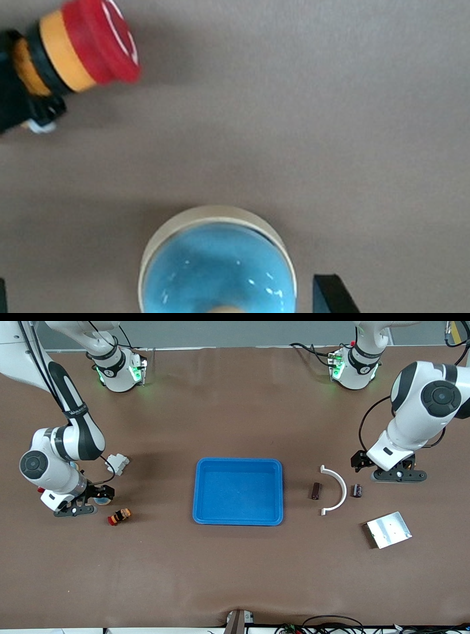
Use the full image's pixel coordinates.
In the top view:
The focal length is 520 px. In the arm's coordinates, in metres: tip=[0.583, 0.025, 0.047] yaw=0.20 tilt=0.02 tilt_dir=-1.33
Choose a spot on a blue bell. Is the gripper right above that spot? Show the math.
Blue bell: pixel (217, 290)
Going straight down, the gripper lands at: (163, 246)
Error right in the picture ~ 0.019 m
Error up in the picture ~ -0.011 m
Picture right, in the arm's axes = (cos(yaw), sin(yaw)) = (cos(0.20), sin(0.20)) = (0.980, 0.199)
Picture up, in the arm's axes = (-sin(yaw), cos(yaw)) = (-0.199, 0.980)
Move = error right * picture right + error up * picture up = 0.019 * (0.980, 0.199) + (-0.011) * (-0.199, 0.980) = (0.021, -0.007) m
Target = tip + move = (0.583, 0.025) + (0.021, -0.007) = (0.604, 0.018) m
Distance to move = sqrt(0.021**2 + (-0.007)**2) = 0.022 m
Lined up (within 0.02 m)? 0.022 >= 0.02, so no
